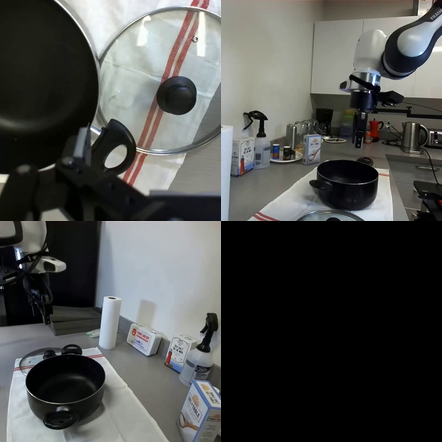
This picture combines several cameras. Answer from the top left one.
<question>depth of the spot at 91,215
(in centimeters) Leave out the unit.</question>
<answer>9.6</answer>
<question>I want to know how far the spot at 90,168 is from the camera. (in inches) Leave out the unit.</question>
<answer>4.4</answer>
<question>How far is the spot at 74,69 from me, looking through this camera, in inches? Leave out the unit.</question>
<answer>15.1</answer>
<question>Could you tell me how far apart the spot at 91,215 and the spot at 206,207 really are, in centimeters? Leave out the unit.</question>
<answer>4.4</answer>
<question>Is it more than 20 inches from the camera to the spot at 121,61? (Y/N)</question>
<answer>N.</answer>
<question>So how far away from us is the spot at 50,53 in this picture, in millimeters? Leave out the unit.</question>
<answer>375</answer>
